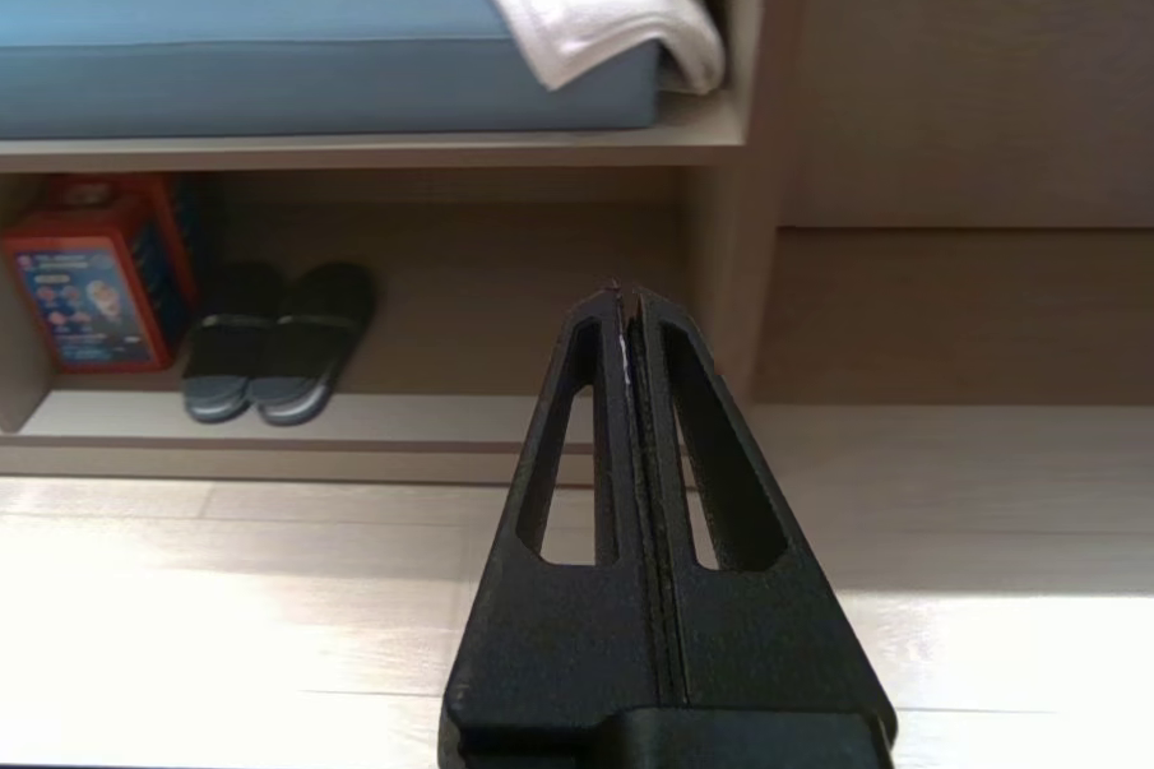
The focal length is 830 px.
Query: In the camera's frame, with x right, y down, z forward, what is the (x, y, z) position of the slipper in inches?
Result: [-11.4, -0.6, 39.4]
